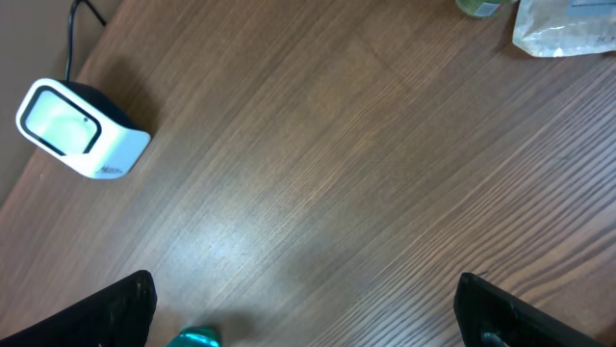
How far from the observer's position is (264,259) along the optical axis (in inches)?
16.76

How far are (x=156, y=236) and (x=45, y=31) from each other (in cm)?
30.3

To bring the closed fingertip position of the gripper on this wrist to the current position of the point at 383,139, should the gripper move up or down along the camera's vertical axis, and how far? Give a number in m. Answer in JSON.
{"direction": "up", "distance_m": 0.075}

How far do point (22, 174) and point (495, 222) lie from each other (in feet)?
2.301

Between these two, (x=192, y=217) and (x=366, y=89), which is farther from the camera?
(x=192, y=217)

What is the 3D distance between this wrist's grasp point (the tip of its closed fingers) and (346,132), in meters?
0.303

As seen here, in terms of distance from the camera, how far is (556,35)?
310 millimetres

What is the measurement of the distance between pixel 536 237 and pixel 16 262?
784 millimetres

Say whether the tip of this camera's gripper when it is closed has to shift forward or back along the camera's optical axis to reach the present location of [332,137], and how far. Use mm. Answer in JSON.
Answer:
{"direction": "forward", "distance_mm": 291}

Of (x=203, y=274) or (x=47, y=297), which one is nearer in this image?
(x=203, y=274)

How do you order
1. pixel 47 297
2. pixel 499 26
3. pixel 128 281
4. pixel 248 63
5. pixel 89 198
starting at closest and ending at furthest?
1. pixel 128 281
2. pixel 499 26
3. pixel 248 63
4. pixel 89 198
5. pixel 47 297

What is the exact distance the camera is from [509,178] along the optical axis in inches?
13.65

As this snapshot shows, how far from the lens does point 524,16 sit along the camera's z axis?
0.319 metres

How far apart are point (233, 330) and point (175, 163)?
0.254 meters

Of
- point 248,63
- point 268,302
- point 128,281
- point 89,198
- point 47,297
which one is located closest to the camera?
point 128,281

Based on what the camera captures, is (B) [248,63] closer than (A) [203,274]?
Yes

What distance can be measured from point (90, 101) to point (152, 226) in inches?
7.45

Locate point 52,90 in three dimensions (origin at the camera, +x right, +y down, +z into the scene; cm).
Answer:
(-30.1, -9.9, 36.9)

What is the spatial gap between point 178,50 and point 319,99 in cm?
20.5

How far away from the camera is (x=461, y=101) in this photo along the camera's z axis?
0.349m

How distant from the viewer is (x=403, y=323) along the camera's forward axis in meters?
0.393

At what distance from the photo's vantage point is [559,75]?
0.325 metres

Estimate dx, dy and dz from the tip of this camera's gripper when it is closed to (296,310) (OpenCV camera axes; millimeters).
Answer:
(-11, 153, 329)

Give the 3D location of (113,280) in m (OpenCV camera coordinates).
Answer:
(-0.304, 0.171, 0.491)

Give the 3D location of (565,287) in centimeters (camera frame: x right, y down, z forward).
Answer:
(29.2, 12.9, 34.7)

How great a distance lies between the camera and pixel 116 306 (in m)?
0.076

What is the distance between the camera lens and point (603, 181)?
32.7 cm
